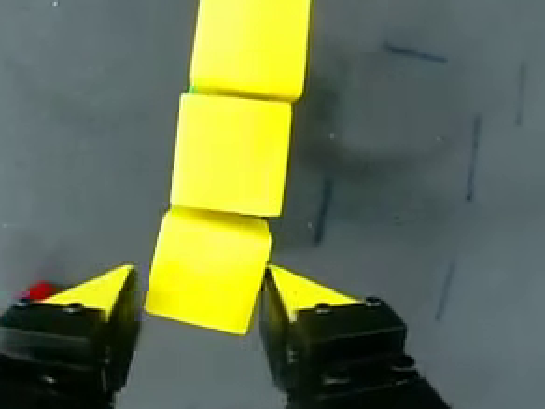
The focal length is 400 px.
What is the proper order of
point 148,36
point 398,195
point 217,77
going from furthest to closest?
point 398,195, point 148,36, point 217,77

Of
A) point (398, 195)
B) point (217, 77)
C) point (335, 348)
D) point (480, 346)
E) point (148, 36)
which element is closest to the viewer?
point (335, 348)

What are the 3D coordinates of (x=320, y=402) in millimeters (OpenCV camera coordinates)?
(10, 36, 65)

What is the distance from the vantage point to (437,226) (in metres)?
0.202

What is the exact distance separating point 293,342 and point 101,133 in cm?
15.1

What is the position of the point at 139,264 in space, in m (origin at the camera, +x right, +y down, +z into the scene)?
(-0.067, 0.033, 0.195)

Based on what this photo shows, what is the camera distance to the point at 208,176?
10.1cm

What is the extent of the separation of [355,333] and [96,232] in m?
0.158

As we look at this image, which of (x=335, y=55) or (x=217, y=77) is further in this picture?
(x=335, y=55)

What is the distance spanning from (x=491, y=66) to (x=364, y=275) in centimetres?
13.5

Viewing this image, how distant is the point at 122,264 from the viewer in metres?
0.194

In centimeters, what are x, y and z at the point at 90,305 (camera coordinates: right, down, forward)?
(-3.9, 2.4, 7.9)

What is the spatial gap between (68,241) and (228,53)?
0.150m

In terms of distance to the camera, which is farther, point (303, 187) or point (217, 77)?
point (303, 187)

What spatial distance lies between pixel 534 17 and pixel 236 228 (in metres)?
0.227

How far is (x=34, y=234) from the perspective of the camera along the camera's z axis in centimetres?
18.9

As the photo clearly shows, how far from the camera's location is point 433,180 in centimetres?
19.8

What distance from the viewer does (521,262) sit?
211mm

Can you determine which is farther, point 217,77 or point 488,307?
point 488,307

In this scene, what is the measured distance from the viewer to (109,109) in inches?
7.11

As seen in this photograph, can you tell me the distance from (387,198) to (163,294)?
131 millimetres

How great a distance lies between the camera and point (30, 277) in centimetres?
19.3

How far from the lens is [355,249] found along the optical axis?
0.658ft
